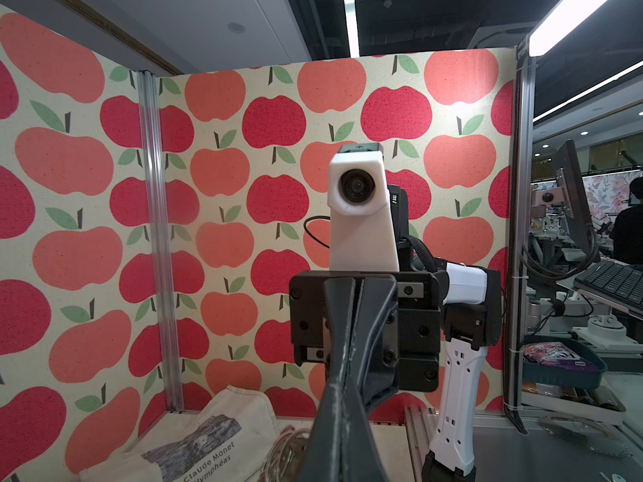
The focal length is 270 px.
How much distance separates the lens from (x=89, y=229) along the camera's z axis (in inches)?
27.07

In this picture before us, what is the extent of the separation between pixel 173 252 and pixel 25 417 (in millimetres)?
440

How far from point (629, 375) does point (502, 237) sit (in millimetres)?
856

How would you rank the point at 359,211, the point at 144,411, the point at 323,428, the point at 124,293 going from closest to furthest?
the point at 323,428, the point at 359,211, the point at 124,293, the point at 144,411

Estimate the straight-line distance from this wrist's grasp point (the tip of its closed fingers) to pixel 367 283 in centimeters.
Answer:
7.5

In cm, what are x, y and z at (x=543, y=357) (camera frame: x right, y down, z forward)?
(65.3, 32.0, 75.3)

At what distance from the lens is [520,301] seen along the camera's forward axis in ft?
2.262

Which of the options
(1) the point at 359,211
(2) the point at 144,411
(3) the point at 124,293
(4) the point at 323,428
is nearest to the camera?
(4) the point at 323,428

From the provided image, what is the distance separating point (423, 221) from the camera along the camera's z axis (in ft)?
2.418

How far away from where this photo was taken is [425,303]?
0.178 meters

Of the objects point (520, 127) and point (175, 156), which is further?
point (175, 156)

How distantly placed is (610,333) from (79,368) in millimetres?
1712

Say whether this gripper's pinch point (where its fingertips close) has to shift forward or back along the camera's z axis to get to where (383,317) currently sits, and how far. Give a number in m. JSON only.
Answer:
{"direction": "forward", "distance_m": 0.047}

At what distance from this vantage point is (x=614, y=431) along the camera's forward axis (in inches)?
25.98

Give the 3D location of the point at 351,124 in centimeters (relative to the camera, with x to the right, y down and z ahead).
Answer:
(8.5, -30.3, 73.8)

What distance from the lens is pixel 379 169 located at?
0.153 m

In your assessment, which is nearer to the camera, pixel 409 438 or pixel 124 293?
pixel 409 438

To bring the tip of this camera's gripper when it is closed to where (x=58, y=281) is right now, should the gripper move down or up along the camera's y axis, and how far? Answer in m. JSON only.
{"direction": "down", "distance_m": 0.033}

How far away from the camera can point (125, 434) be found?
0.765 metres

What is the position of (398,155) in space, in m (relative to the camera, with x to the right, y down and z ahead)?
(0.213, -0.222, 0.728)

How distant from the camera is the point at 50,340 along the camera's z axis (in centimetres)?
61.0

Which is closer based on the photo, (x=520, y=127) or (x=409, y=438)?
(x=520, y=127)

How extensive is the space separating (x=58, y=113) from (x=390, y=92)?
0.777 meters

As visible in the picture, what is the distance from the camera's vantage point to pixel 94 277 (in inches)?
27.49

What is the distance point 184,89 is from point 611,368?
177.1 centimetres

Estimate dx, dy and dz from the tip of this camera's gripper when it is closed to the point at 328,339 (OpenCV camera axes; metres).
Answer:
(-0.001, 0.007, 0.072)

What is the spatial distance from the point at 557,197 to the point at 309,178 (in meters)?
0.641
